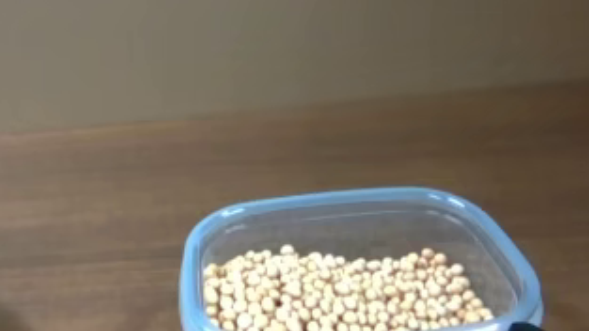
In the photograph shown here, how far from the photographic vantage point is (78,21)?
0.556 metres

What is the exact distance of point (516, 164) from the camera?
528mm

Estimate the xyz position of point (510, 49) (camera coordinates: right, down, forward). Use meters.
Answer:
(0.217, -0.119, 0.652)

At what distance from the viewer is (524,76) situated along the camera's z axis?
0.670 metres

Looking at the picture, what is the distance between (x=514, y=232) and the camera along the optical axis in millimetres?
447

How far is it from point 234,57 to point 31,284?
0.304 metres

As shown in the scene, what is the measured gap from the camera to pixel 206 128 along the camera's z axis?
0.601 m

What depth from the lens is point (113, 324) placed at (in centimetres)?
36.4

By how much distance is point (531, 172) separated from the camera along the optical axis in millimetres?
519

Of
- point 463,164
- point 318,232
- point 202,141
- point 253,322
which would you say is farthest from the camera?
point 202,141

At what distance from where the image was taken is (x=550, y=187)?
49.9cm

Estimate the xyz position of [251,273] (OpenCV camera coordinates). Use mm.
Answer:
(-24, 56, 320)

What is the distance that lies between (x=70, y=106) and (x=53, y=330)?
11.76 inches

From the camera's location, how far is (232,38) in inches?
23.33

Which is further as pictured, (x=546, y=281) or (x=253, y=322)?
(x=546, y=281)

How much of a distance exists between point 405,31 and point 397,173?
0.176 meters

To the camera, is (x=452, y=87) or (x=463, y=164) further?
(x=452, y=87)

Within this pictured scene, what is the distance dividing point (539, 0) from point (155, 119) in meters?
0.400

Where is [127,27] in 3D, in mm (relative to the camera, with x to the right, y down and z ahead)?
(-162, -134, 568)

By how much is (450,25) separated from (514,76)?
9.5 cm

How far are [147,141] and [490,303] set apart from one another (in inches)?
14.23

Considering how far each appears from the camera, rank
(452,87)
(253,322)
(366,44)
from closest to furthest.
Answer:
(253,322) → (366,44) → (452,87)

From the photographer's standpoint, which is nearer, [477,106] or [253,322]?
[253,322]
